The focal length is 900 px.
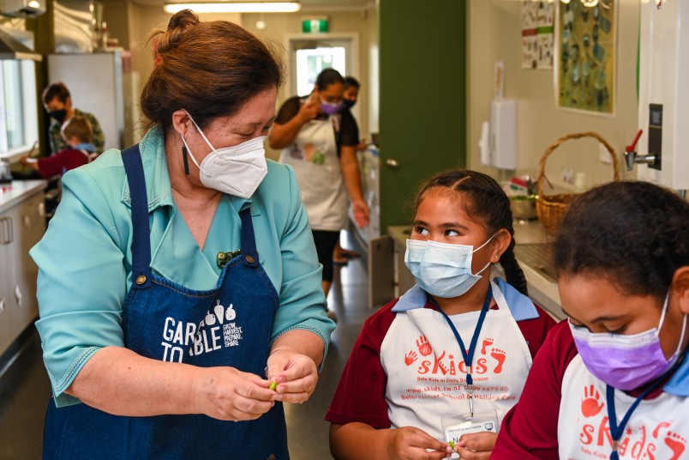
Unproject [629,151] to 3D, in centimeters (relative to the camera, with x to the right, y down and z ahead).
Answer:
(91, -25, 286)

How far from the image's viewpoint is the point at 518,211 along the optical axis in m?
4.25

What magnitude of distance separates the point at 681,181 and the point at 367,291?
4433 mm

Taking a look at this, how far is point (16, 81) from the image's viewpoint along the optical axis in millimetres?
8391

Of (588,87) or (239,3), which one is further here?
(239,3)

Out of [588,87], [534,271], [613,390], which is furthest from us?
[588,87]

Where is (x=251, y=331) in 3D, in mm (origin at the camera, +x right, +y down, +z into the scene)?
(-165, 180, 1597)

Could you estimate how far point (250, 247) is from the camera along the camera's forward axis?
64.0 inches

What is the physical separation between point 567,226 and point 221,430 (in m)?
0.72

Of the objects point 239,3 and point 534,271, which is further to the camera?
point 239,3

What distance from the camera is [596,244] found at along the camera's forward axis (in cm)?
122

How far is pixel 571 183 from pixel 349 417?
8.78 feet

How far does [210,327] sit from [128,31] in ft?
34.8

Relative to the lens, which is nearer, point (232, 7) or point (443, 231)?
point (443, 231)

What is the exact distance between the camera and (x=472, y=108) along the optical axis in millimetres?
5613

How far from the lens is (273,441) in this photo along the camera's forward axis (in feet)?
5.52

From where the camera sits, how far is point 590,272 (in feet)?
4.00

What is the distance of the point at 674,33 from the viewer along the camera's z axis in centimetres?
254

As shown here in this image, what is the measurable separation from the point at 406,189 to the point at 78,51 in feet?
15.9

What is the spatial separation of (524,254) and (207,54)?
6.90 feet

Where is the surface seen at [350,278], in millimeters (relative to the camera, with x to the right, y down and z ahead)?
(53, 401, 7453)

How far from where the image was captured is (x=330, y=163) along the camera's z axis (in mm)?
5465

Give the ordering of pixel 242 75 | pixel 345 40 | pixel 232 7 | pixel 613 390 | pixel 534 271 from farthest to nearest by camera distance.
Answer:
pixel 345 40, pixel 232 7, pixel 534 271, pixel 242 75, pixel 613 390
